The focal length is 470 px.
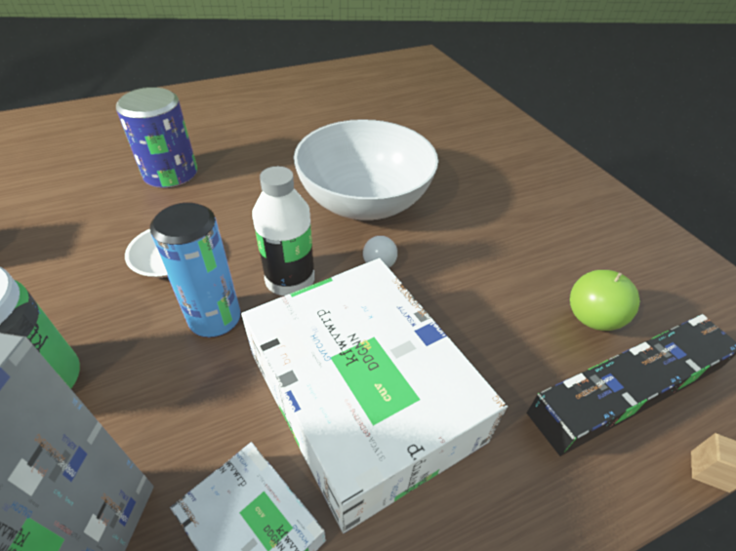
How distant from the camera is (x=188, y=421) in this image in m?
0.40

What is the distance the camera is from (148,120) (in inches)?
22.01

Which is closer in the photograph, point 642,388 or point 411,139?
point 642,388

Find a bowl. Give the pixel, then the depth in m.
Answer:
(365, 168), 0.660 m

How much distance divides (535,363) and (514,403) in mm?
53

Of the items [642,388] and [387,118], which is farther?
[387,118]

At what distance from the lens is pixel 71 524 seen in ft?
0.89

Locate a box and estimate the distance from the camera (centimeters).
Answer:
[248,519], 32.4 centimeters

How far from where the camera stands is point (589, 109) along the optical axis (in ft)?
7.39

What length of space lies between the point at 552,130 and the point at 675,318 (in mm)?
1819

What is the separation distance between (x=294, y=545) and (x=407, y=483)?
0.299 feet

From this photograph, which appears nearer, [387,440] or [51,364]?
[387,440]

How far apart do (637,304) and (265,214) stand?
37.0 centimetres

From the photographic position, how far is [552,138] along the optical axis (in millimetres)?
754

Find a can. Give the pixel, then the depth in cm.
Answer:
(196, 267), 39.3 cm

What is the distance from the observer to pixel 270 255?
18.36 inches

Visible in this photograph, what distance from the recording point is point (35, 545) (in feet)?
0.80

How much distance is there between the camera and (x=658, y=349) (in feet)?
1.41

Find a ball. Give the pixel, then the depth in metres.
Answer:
(381, 251), 0.511 metres

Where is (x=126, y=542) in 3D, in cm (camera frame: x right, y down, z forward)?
(-17.6, 19.5, 33.3)

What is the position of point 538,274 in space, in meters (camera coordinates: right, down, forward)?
(0.197, -0.001, 0.542)
